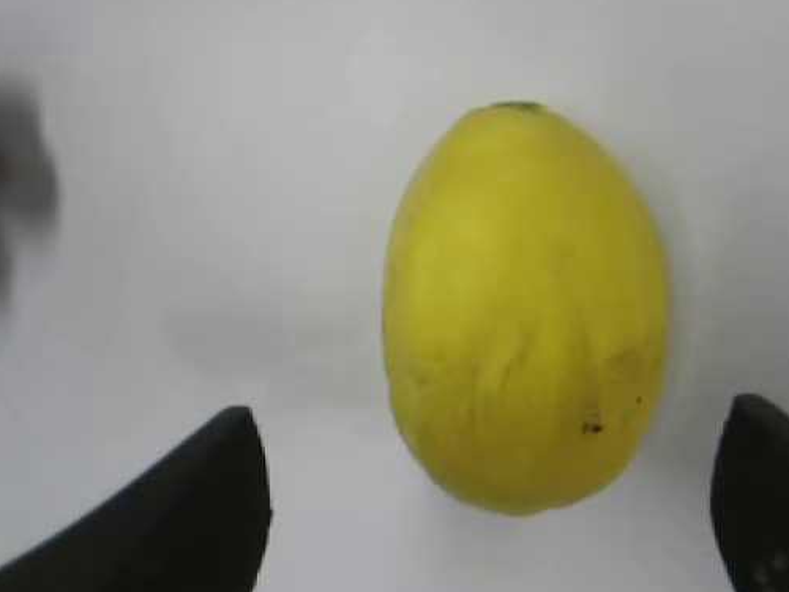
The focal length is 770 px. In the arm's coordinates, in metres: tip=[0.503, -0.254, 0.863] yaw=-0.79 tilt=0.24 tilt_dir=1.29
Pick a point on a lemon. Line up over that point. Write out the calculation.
Lemon: at (524, 310)
Where the gripper would land: (496, 455)
Gap right in the picture ≈ 0.005 m
Gap up in the picture ≈ 0.025 m
Picture right, in the arm's axes = (cos(yaw), sin(yaw)) = (cos(-0.79), sin(-0.79)) = (0.704, -0.710)
Picture up, in the arm's axes = (-sin(yaw), cos(yaw)) = (0.710, 0.704)
Move = gap right × picture right + gap up × picture up = 0.005 × (0.704, -0.710) + 0.025 × (0.710, 0.704) = (0.021, 0.014) m
Target = tip + move = (0.503, -0.254) + (0.021, 0.014) = (0.524, -0.240) m
Distance to move = √(0.021² + 0.014²) = 0.025 m
Lined up before moving (within 0.02 m)? 0.025 ≥ 0.02, so no
